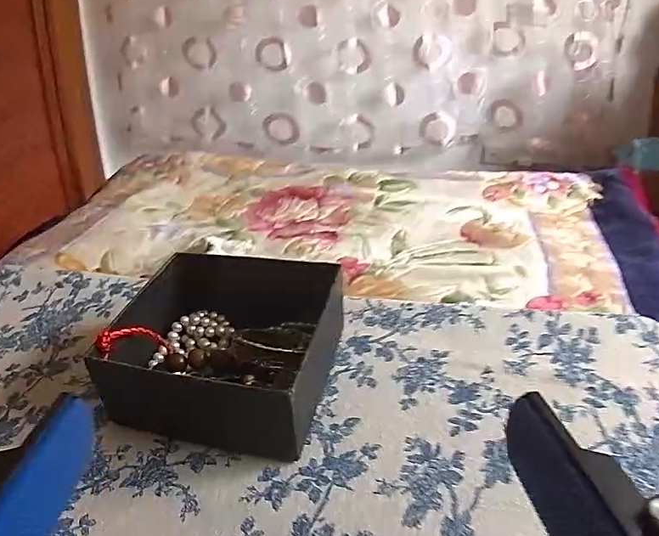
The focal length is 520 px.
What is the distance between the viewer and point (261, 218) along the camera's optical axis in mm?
1245

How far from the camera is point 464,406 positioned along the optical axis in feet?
1.018

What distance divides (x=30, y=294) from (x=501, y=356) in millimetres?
417

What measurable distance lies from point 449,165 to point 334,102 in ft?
1.808

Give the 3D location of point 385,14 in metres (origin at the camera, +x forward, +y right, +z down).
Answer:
(1.876, 0.232, -0.991)

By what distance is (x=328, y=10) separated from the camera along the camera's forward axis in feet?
6.242

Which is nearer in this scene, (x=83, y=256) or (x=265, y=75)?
(x=83, y=256)

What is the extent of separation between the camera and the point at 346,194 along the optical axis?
52.26 inches

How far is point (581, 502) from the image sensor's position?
0.246ft

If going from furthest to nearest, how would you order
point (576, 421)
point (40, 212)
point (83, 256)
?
1. point (40, 212)
2. point (83, 256)
3. point (576, 421)

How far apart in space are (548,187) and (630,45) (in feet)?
3.356

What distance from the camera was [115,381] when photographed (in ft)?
0.916

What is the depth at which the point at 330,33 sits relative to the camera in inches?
76.55

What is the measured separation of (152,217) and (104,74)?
4.406ft

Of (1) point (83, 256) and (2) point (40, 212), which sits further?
(2) point (40, 212)

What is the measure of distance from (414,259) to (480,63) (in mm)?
1254

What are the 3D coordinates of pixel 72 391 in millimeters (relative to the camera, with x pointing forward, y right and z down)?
(331, -180, 88)

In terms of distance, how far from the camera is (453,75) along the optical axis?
1.957 m

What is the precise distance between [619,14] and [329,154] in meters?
1.379

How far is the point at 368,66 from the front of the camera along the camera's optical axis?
199.3 cm

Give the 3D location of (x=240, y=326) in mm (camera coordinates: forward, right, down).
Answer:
(392, -67, 45)

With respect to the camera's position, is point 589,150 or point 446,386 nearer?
point 446,386

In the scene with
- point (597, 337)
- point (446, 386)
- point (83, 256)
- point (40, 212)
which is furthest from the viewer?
point (40, 212)
